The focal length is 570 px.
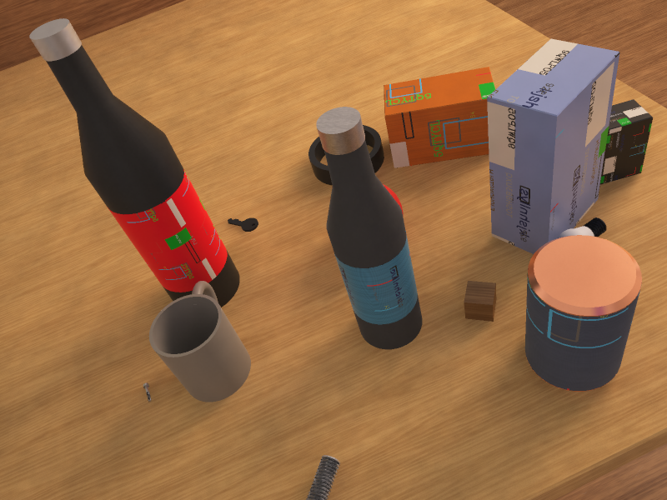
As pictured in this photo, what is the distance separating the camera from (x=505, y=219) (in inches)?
21.65

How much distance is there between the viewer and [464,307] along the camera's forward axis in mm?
511

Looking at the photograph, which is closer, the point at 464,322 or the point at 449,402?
the point at 449,402

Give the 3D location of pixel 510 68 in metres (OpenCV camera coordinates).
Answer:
(0.243, -0.249, 0.779)

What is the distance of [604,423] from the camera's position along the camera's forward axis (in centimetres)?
43.2

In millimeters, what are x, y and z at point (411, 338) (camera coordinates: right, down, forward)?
(71, 81, 517)

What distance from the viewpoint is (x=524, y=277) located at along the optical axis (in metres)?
0.540

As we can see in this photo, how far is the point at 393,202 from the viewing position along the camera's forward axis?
42.5 centimetres

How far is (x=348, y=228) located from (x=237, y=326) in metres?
0.216

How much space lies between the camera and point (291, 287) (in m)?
0.598

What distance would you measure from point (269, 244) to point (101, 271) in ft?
0.694

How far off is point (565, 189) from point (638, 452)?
0.222m

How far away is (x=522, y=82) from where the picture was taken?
0.467 metres

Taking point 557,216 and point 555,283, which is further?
point 557,216

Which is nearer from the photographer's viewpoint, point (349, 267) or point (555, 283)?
point (555, 283)

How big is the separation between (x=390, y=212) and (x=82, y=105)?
0.827 feet

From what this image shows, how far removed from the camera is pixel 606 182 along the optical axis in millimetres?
596
